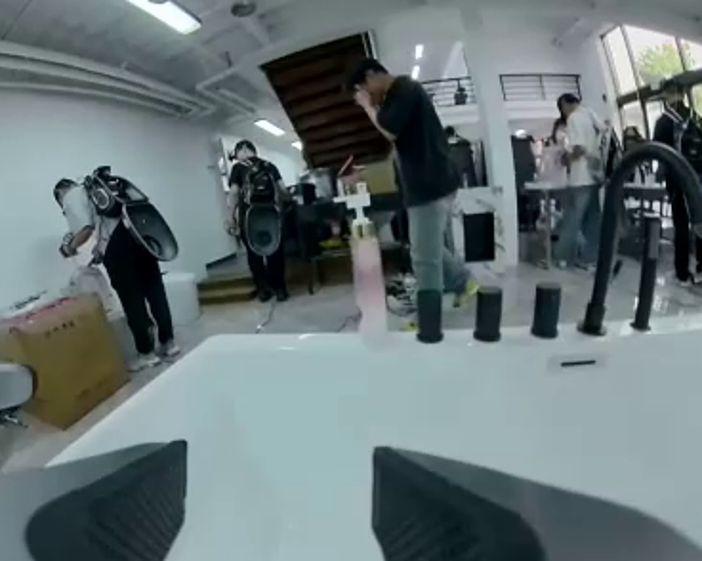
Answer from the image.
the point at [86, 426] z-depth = 103.9 centimeters
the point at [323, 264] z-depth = 334.3 centimeters
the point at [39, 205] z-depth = 144.2 centimeters
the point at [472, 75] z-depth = 265.9 centimeters
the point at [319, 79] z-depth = 354.2 centimeters
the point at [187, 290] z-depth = 256.3 centimeters
